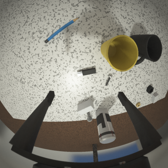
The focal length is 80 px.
> How far off is point (58, 134) from whoever took this picture?
~202.2 centimeters
> What's the distance to the mug @ (151, 47) from the camera position?
~15.0 centimeters
> Along the viewing direction, how far away is the cup @ (120, 52)?
~17.9 centimeters
> Report the depth value at the can @ (104, 126).
~22.4 centimeters
> depth from camera for the pencil @ (60, 30)
~16.4 centimeters
> does point (108, 16) sit further than 30 centimeters away from the lens
Return a boolean.
False
> When you look at this picture and think about how far things are from the camera, which would you say is nearer, the block @ (85, 107) or the plug @ (86, 71)?
The plug
> Of point (33, 48) and point (145, 111), which has the smaller depth?
Point (33, 48)
